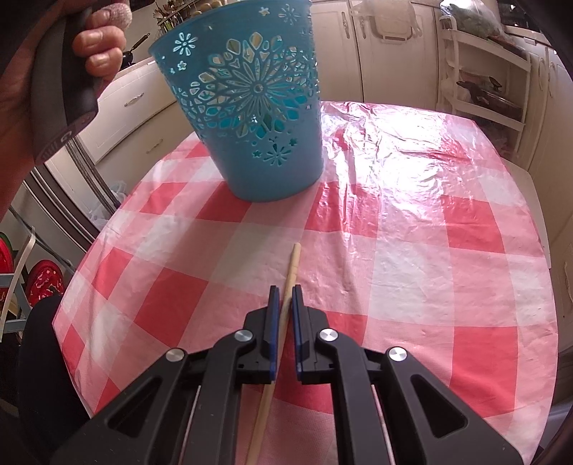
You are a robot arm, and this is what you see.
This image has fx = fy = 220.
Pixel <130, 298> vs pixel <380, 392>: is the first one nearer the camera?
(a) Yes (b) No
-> b
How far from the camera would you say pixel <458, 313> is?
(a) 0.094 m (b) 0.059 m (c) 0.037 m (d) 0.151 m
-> a
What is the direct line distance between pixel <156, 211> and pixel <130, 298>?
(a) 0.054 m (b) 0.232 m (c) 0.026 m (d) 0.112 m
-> d
